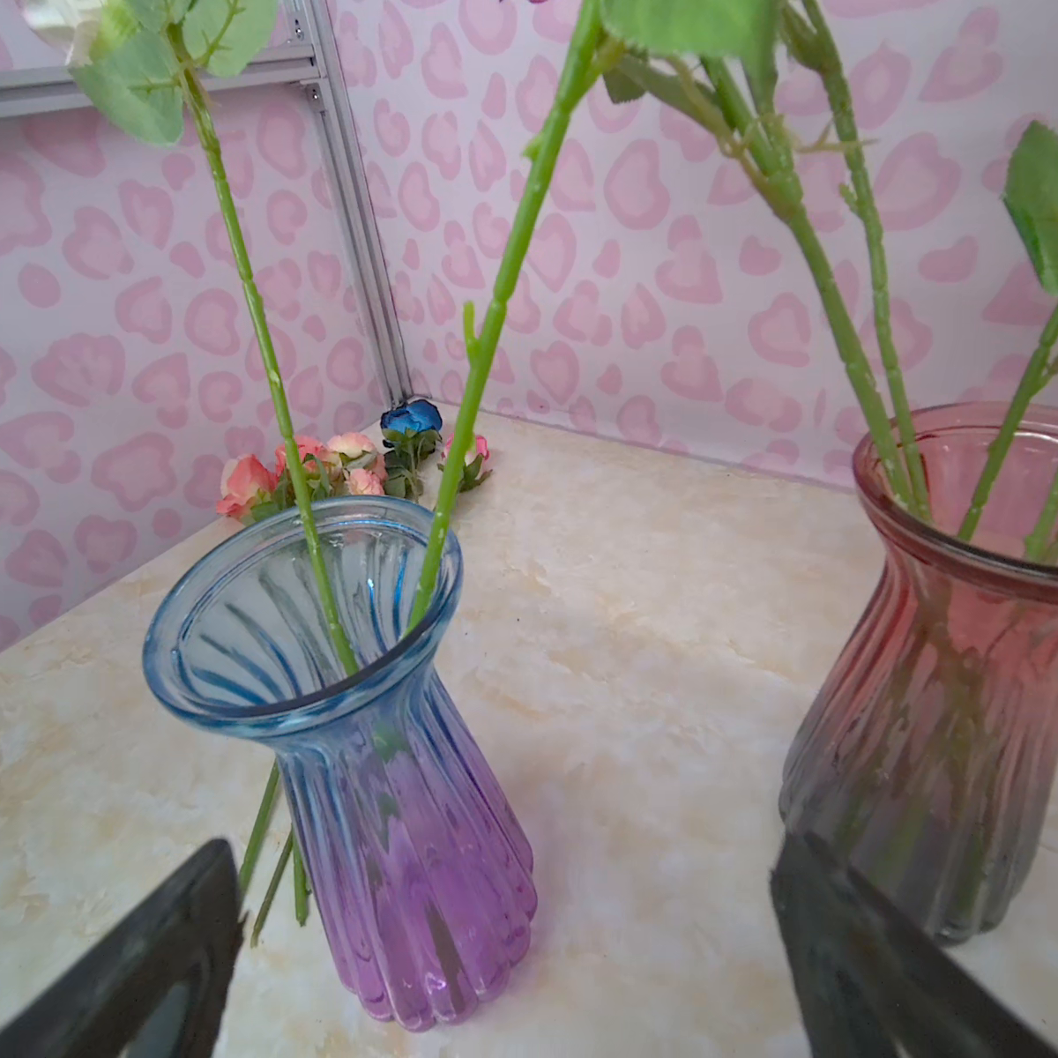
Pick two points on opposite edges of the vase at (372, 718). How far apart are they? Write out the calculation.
True span: about 22.4 cm
Edge pixels: (248, 527), (525, 954)
Span in the image = sqrt((525 - 248)^2 + (954 - 527)^2) = 509 px
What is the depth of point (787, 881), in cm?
9.1
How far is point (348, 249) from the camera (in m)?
0.819
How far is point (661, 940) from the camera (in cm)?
29.6
